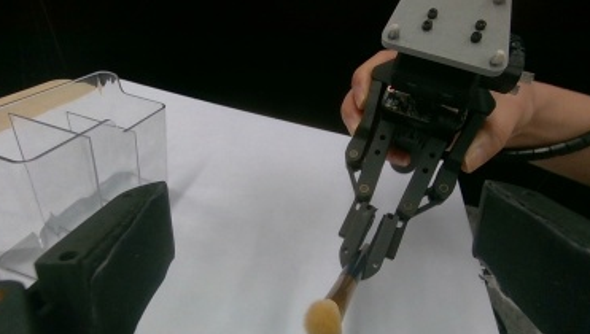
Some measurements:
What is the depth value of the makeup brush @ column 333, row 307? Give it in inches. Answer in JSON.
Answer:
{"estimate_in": 3.4}
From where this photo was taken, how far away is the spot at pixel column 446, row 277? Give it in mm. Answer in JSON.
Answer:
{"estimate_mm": 290}
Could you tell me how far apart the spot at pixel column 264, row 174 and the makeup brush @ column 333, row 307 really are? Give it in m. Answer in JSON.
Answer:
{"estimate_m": 0.289}
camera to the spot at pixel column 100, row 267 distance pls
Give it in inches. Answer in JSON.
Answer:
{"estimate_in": 2.4}
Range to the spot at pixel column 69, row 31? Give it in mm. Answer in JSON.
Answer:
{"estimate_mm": 1112}
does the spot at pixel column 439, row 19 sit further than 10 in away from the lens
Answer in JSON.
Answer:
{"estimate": false}
